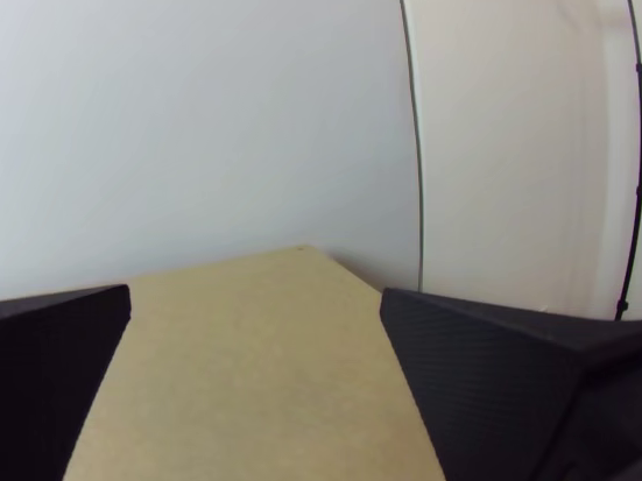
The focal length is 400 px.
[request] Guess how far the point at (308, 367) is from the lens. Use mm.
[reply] 321mm or so.
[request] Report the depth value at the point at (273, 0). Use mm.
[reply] Looks like 534mm.
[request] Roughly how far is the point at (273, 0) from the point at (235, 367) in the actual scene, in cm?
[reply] The distance is about 52.1cm.
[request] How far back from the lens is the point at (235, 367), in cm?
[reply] About 32.4cm.
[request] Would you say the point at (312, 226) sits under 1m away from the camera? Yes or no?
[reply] yes
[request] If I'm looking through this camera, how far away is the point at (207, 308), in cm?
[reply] That's 42.9cm.
